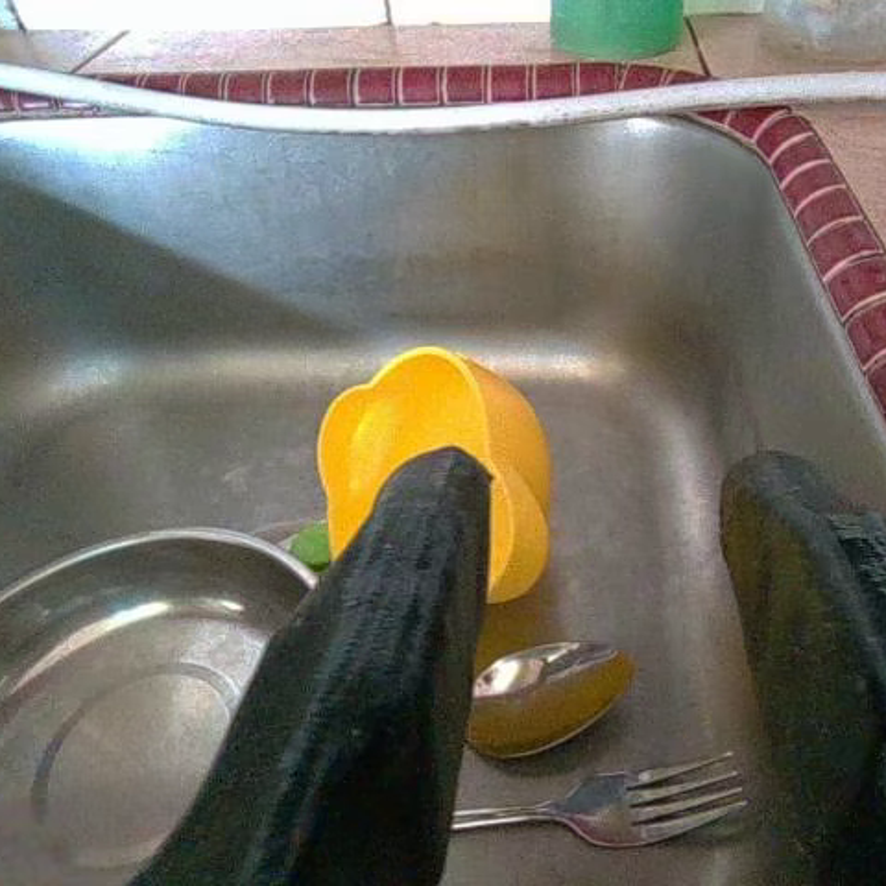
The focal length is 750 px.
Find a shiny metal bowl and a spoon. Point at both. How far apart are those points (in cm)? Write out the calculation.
Shiny metal bowl: pixel (104, 693), depth ~ 28.6 cm
Spoon: pixel (547, 682), depth ~ 26.1 cm
Gap across the image ~ 17.1 cm
Depth gap = 28.6 - 26.1 = 2.5 cm
Distance = sqrt(gap across the image**2 + depth gap**2) = sqrt(17.1**2 + 2.5**2) = 17.3 cm
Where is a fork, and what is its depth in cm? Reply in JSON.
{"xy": [617, 805], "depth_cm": 25.5}
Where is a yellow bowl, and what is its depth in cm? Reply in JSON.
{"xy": [414, 405], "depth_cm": 32.2}
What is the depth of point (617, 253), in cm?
34.3
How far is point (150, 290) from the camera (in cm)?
37.6
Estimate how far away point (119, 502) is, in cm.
35.6
